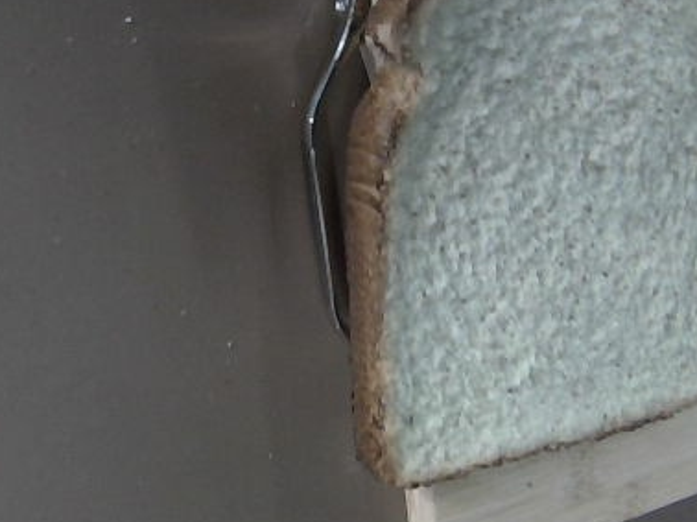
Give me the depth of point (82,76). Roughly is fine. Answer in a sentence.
Looking through the camera, point (82,76) is about 18 cm away.
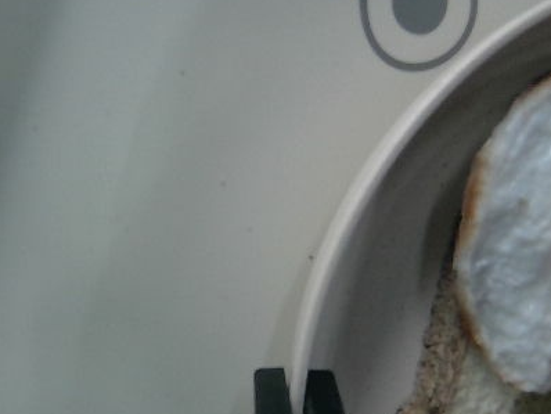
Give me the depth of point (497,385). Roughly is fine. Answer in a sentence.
Looking through the camera, point (497,385) is about 18 cm away.
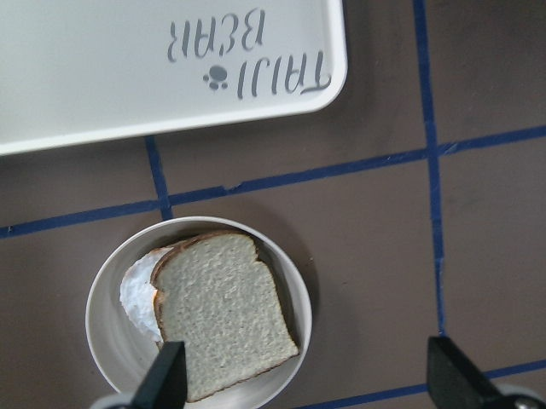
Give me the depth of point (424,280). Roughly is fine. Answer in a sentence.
Looking through the camera, point (424,280) is about 38 cm away.
